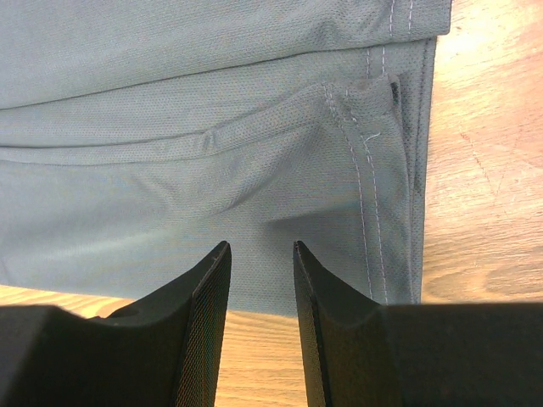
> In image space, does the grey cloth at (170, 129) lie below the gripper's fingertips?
No.
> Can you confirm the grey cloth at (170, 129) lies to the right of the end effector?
No.
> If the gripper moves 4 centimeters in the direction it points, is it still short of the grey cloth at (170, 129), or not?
Yes.
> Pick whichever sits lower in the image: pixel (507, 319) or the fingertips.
Pixel (507, 319).
